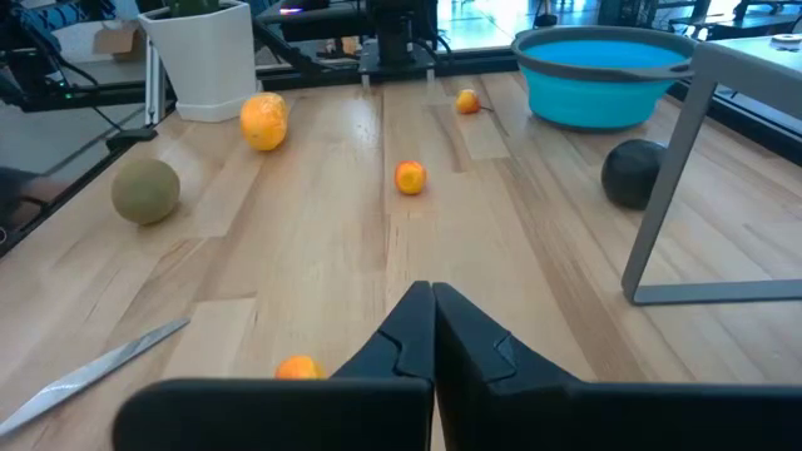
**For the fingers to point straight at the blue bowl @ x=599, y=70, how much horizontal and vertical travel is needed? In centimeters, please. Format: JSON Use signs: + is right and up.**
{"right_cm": 18.5, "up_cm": 6.1}

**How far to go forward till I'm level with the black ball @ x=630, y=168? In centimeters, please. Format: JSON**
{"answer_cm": 22.4}

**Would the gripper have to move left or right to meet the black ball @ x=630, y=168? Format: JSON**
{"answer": "right"}

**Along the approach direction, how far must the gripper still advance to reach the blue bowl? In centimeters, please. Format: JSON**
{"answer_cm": 32.6}

